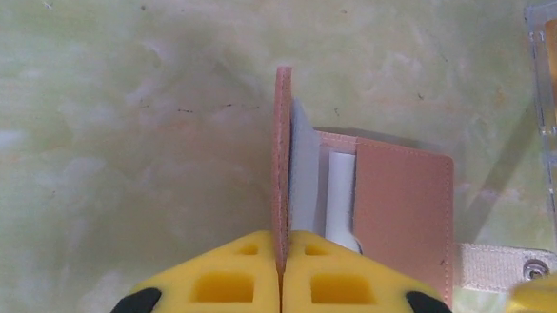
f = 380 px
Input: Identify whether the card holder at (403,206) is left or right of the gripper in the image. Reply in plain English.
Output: Compared with the jaws, the card holder at (403,206) is off to the right.
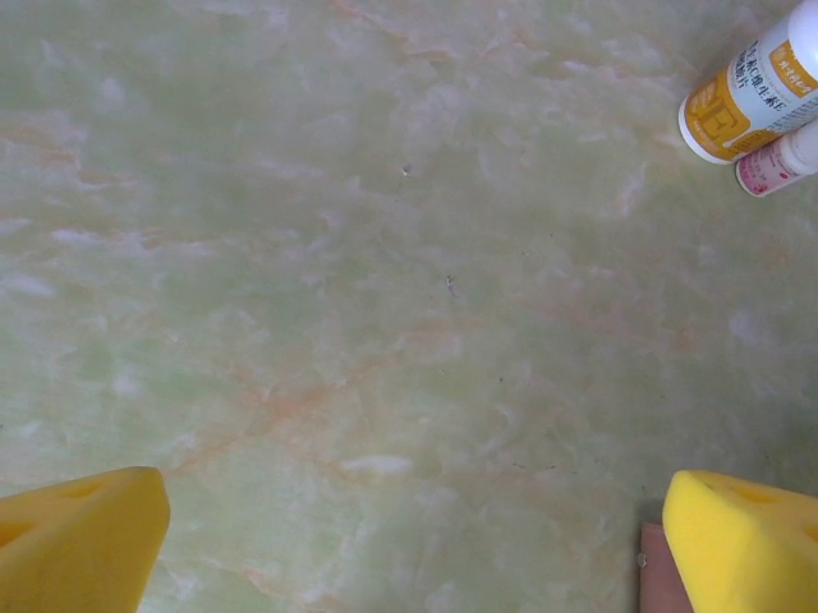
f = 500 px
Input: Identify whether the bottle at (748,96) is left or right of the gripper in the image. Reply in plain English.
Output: Compared with the jaws, the bottle at (748,96) is off to the right.
